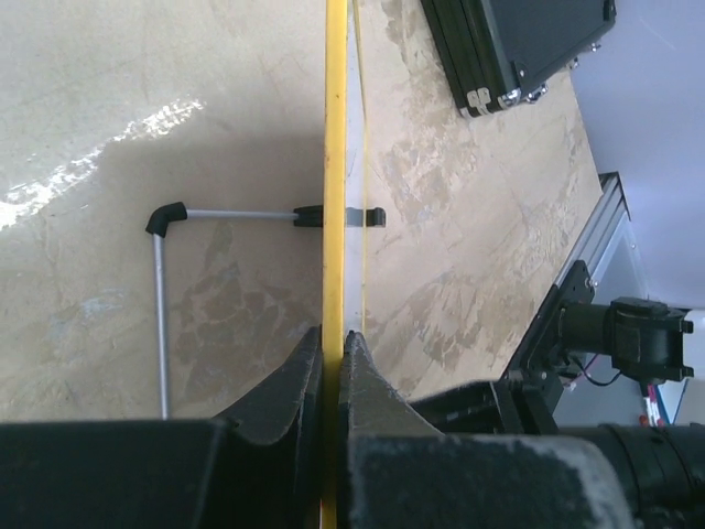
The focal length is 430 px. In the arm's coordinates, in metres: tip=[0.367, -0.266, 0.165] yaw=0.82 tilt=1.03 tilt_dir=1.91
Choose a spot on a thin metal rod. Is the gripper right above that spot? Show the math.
Thin metal rod: pixel (160, 287)
Going straight down, the gripper lands at: (194, 311)
Offset right in the picture ≈ -0.021 m
Offset up in the picture ≈ 0.015 m
Picture right, in the arm's axes = (cos(yaw), sin(yaw)) = (cos(0.82), sin(0.82)) = (0.682, 0.731)
Picture up, in the arm's axes = (-sin(yaw), cos(yaw)) = (-0.731, 0.682)
Move = offset right × picture right + offset up × picture up = -0.021 × (0.682, 0.731) + 0.015 × (-0.731, 0.682) = (-0.025, -0.005) m
Goal = tip + move = (0.367, -0.266) + (-0.025, -0.005) = (0.342, -0.271) m
Distance to move = √((-0.025)² + (-0.005)²) = 0.025 m
Lined up (within 0.02 m)? 0.025 ≥ 0.02, so no
